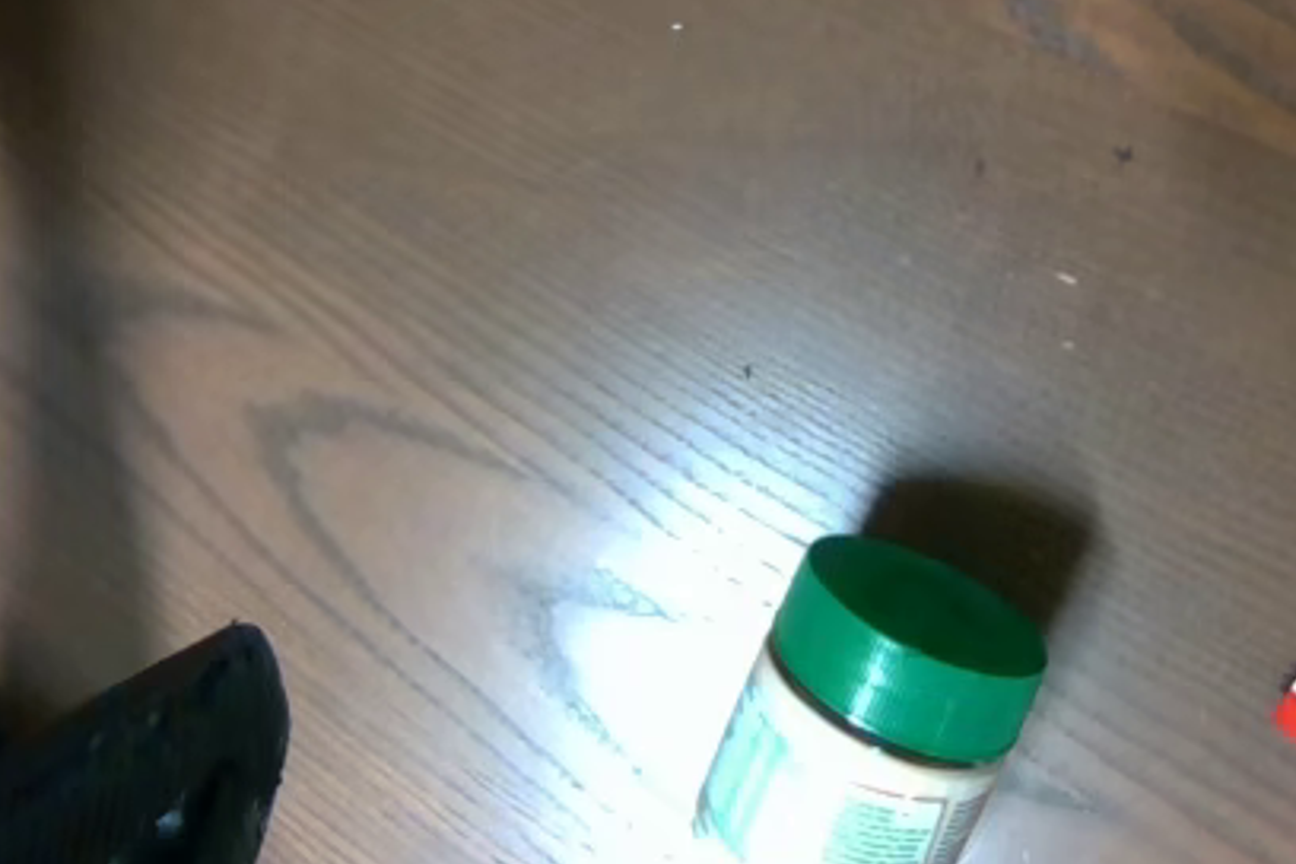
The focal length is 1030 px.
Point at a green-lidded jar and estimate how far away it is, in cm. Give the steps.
Position in the image: (903, 659)
Endpoints: (745, 695), (983, 800)
Apparent span = √((983 - 745)² + (800 - 695)²) = 260 px
Real span ≈ 6.1 cm
Distance = focal length · real span / apparent span = 1030 · 6.1 / 260 = 24.2 cm
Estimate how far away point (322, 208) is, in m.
0.346
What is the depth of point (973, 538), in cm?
29.0
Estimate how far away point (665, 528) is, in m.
0.317
